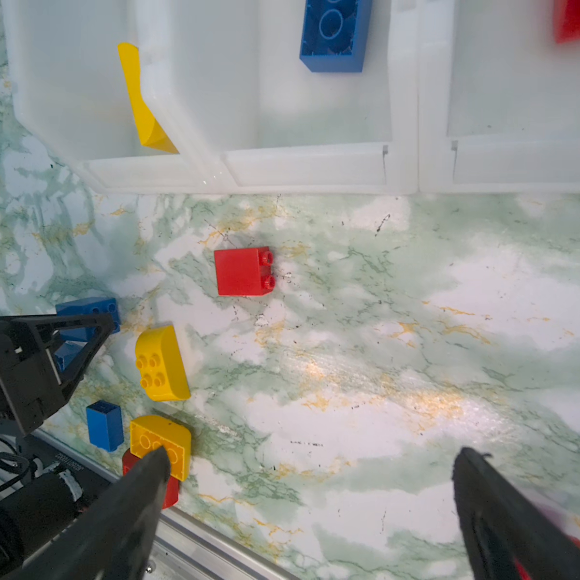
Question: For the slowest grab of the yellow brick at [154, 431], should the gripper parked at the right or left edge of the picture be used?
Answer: right

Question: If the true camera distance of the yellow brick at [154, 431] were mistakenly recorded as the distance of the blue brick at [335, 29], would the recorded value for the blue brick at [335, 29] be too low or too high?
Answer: too high

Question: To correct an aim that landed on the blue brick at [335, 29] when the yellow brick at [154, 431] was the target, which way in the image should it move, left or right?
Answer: left

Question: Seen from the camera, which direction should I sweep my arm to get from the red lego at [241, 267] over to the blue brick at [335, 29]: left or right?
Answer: right

